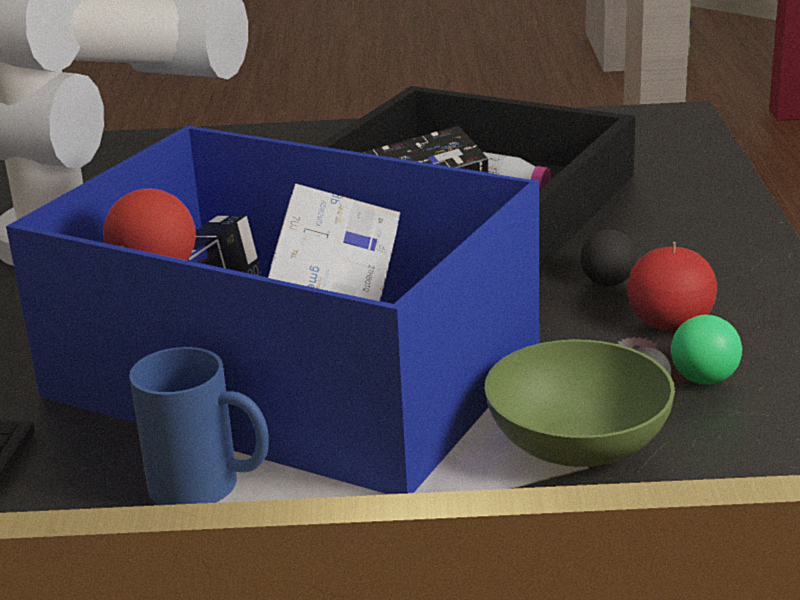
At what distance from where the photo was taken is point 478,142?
170.3 centimetres

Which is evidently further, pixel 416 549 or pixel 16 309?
pixel 16 309

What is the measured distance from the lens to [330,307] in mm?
1026

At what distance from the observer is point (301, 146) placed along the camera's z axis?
51.10 inches

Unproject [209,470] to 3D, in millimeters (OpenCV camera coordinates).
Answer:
(-149, 133, 1068)

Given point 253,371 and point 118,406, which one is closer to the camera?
point 253,371

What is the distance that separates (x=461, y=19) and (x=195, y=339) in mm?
3444

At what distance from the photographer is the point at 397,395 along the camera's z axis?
103.2 centimetres

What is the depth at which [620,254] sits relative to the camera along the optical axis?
1350mm

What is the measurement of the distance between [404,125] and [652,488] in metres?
1.121

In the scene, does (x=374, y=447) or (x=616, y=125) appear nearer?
(x=374, y=447)

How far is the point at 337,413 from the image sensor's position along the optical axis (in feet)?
3.511

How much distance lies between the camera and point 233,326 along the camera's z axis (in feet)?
3.557

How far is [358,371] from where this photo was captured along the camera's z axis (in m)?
1.040

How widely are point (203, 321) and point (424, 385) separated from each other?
187mm

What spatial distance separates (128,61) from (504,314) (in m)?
0.574

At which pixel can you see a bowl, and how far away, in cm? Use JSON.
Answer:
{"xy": [579, 400], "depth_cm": 117.3}

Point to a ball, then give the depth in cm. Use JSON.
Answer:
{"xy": [706, 349], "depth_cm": 117.1}

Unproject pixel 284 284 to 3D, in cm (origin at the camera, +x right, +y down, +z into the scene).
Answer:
(-8.8, -1.2, 104.0)
